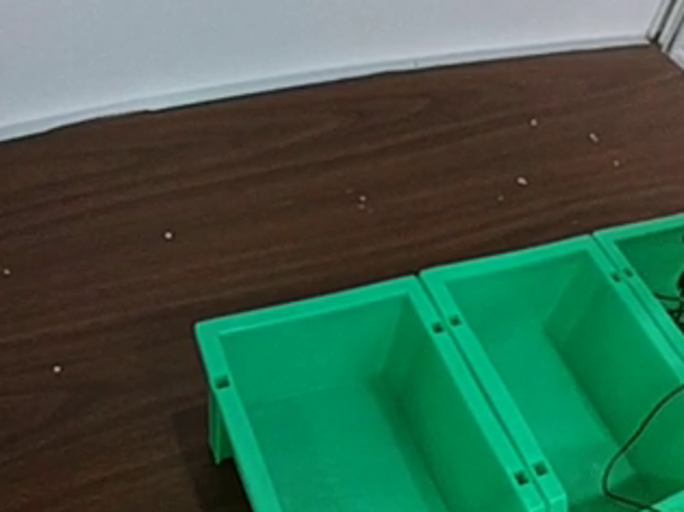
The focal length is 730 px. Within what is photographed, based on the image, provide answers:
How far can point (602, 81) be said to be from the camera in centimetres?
70.4

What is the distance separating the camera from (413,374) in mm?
387

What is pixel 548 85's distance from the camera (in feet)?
2.23

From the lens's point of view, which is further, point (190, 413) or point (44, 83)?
point (44, 83)

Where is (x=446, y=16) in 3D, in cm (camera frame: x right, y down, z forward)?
(9.8, -23.0, 67.1)

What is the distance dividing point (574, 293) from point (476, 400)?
0.13 metres

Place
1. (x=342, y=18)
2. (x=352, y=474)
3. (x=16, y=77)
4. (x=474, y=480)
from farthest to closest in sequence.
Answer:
(x=342, y=18), (x=16, y=77), (x=352, y=474), (x=474, y=480)

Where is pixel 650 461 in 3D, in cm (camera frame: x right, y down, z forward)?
(17.9, 12.2, 39.2)

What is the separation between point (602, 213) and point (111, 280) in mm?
378

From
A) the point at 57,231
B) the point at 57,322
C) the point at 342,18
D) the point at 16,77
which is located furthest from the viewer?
the point at 342,18

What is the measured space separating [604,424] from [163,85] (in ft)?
1.41

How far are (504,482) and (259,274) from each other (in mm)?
221

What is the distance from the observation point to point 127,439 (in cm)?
38.2

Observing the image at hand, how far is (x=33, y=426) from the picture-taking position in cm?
37.7

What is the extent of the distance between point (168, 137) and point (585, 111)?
15.16 inches

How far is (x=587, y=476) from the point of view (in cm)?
40.1

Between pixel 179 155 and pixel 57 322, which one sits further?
pixel 179 155

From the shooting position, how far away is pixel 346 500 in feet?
1.23

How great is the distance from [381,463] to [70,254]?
0.785 feet

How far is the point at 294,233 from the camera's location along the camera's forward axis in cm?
50.0

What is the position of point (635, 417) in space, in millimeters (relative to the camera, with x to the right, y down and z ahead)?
(171, 96, 399)

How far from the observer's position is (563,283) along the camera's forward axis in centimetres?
43.4
